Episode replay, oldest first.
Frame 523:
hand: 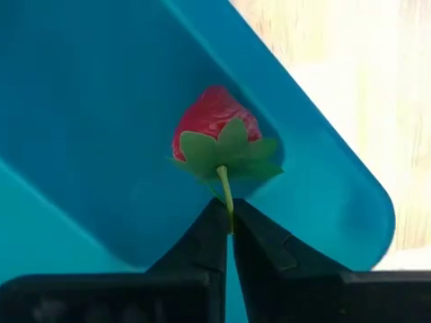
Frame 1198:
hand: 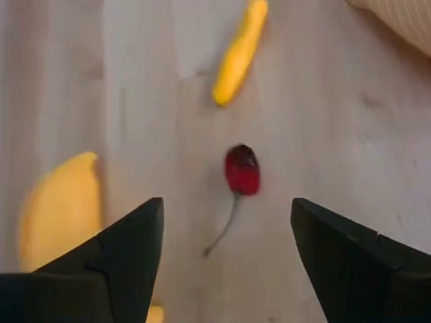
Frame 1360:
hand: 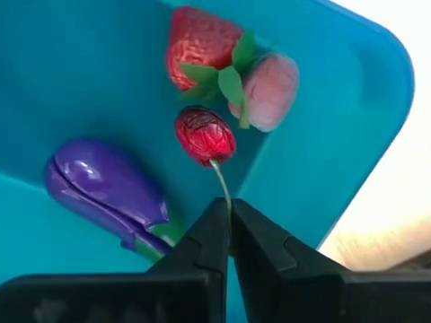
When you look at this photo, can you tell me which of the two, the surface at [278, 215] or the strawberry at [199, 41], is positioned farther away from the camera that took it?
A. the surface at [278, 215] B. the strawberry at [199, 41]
A.
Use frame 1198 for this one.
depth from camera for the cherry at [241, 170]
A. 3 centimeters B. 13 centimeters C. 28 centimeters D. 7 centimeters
B.
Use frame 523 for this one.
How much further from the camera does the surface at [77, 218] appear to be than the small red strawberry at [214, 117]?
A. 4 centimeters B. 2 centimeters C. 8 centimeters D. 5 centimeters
A.
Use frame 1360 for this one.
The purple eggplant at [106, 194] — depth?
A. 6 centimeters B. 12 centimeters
B.
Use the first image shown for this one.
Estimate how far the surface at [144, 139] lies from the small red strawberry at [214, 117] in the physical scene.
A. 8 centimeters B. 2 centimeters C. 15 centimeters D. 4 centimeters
D.
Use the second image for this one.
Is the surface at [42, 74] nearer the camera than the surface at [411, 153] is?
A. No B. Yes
A.
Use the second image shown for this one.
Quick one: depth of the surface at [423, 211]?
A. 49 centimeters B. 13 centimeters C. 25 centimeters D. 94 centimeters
B.
